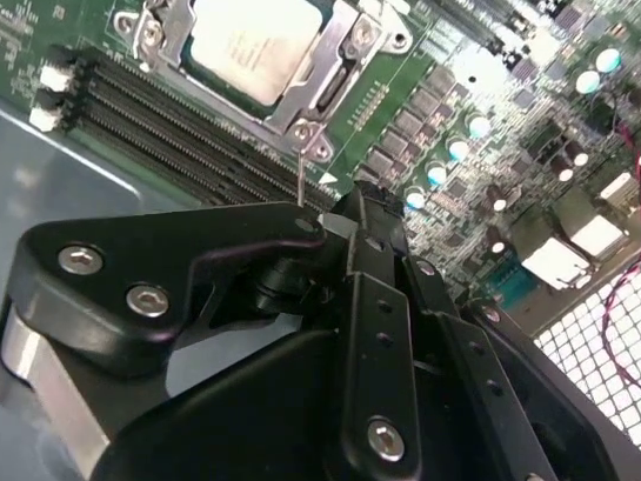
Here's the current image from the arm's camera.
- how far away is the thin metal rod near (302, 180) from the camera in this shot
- 0.212m
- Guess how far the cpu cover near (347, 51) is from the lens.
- 0.176m
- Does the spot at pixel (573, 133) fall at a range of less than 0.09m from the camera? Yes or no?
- no
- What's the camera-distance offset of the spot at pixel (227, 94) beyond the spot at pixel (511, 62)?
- 0.034m
